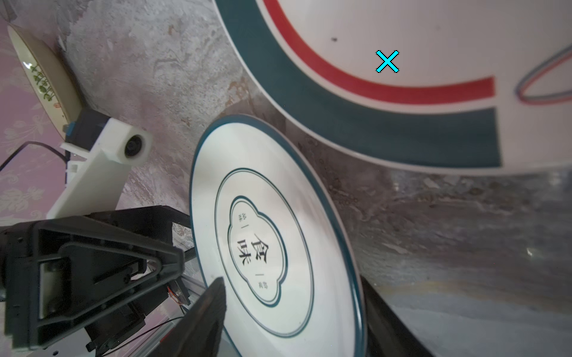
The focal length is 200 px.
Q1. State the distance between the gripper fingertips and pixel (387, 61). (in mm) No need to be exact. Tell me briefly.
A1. 98 mm in a straight line.

